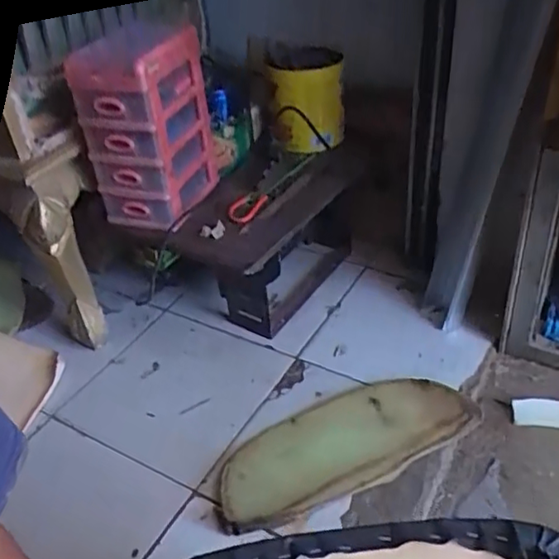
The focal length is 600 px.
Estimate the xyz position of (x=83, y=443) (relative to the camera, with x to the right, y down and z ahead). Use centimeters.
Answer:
(-30.4, 25.4, 92.4)

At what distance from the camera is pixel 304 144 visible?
1048 mm

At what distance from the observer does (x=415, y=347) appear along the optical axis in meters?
1.01

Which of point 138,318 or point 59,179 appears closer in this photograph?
point 59,179

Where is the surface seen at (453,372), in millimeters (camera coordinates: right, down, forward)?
(283, 152, 972)

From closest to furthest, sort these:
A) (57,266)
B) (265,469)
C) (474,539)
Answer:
1. (474,539)
2. (265,469)
3. (57,266)

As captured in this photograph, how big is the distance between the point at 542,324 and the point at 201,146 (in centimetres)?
65.8

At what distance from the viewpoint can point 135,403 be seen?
975 mm

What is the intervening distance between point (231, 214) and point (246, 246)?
81mm

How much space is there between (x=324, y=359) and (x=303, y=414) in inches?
5.02

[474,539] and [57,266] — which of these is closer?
[474,539]

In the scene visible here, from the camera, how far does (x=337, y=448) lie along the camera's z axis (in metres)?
0.88

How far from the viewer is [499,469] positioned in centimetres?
85.2

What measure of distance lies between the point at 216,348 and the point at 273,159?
0.34m

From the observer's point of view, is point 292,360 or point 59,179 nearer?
point 59,179

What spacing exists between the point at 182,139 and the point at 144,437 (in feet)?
1.54

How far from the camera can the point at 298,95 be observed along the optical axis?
1.08 meters

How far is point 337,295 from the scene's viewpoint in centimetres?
113.1

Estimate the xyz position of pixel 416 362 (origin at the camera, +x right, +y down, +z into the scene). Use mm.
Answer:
(229, 139, 998)

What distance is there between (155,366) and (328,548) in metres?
0.58

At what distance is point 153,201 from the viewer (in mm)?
897

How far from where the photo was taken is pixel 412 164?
3.441 feet

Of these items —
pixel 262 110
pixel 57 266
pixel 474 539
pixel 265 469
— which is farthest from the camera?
pixel 262 110
